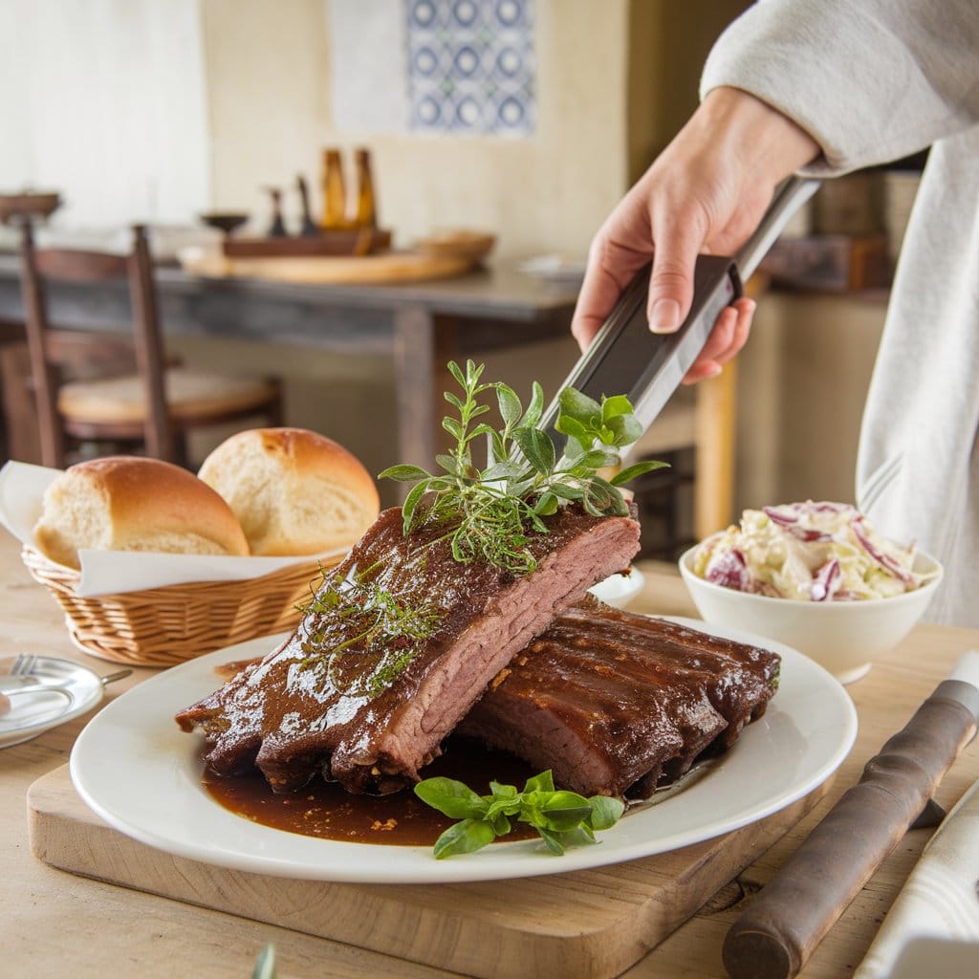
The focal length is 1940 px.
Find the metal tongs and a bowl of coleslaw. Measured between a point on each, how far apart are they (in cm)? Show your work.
Metal tongs: at (679, 350), depth: about 86.3 cm
Bowl of coleslaw: at (813, 582), depth: about 86.2 cm
Difference in the image plane: about 12.0 cm
Depth difference = 86.3 - 86.2 = 0.1 cm
Straight-line distance = sqrt(difference in the image plane^2 + depth difference^2) = sqrt(12.0^2 + 0.1^2) = 12.0 cm
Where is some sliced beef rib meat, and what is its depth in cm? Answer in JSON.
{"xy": [400, 676], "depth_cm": 70.7}
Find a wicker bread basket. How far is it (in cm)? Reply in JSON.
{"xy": [177, 612], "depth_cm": 87.1}
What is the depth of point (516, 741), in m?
0.732
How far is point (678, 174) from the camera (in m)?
0.957
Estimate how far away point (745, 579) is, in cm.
87.2
